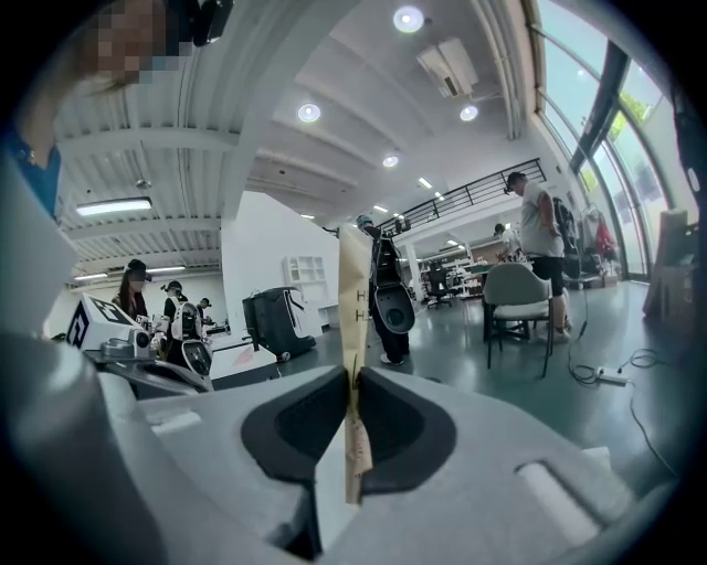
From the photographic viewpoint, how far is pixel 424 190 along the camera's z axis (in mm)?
7312

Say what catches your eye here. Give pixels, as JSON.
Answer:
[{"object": "toothbrush", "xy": [354, 298]}]

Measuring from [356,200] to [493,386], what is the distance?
29.170ft

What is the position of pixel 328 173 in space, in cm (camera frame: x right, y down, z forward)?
(-115.2, -479.5, 640.0)

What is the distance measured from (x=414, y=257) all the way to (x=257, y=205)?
18.207 feet

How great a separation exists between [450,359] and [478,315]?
5.592ft

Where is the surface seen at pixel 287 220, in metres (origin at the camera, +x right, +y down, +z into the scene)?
(-1.731, -1.644, 3.944)

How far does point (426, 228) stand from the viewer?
579.5 cm

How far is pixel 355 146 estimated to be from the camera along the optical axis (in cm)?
534.4

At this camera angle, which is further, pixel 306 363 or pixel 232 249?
pixel 232 249

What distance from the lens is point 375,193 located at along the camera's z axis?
741.9 centimetres

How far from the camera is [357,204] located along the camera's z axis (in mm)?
8159

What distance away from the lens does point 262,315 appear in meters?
2.215

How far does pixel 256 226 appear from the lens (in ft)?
10.796

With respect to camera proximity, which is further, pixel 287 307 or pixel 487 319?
pixel 287 307

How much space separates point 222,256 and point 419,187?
835.7 cm

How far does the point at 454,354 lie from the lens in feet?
4.813
